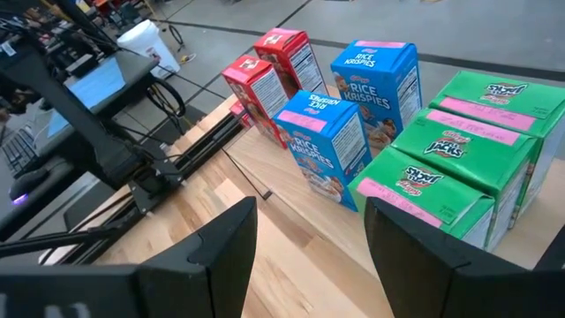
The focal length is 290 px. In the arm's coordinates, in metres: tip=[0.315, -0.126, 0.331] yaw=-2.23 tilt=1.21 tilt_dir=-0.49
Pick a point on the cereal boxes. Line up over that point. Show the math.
Cereal boxes: pixel (371, 97)
Where the gripper would land: (359, 281)
Gap right in the picture ≈ 0.042 m
Gap up in the picture ≈ 0.194 m
Picture right, in the arm's axes = (cos(yaw), sin(yaw)) = (cos(-2.23), sin(-2.23)) = (-0.612, -0.790)
Picture up, in the arm's axes = (-sin(yaw), cos(yaw)) = (0.790, -0.612)
Move = gap right × picture right + gap up × picture up = 0.042 × (-0.612, -0.790) + 0.194 × (0.790, -0.612) = (0.128, -0.152) m
New position = tip + move = (0.315, -0.126) + (0.128, -0.152) = (0.443, -0.278) m
Length of the move = √(0.128² + (-0.152)²) = 0.199 m
Lined up to begin with (within 0.02 m)? 0.199 ≥ 0.02, so no
